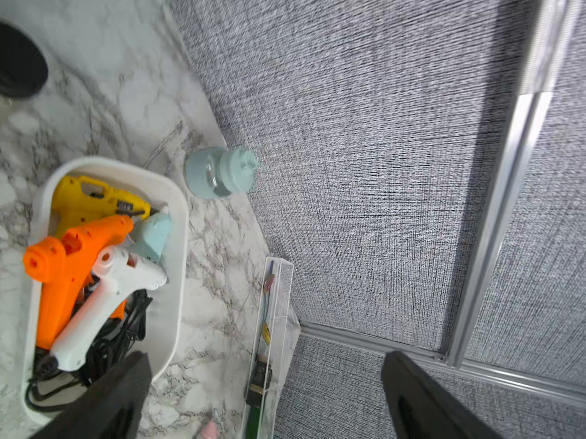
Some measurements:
Q1. To reach the white glue gun at (115, 288), which is stationary, would the black-rimmed cup at (0, 56) move closer to the camera or farther from the camera?
A1. farther

Q2. Looking at this image, is the orange glue gun at (66, 266) to the left of the gripper? (yes/no)
A2. yes

Q3. Which way, left or right, should the black-rimmed cup at (0, 56) be dragged across the image to reach the white glue gun at (115, 288)?
A3. right

Q4. Would the fingertips overshoot the level of the orange glue gun at (66, 266) were the gripper moved 200 millimeters forward along its axis? (yes/no)
A4. yes

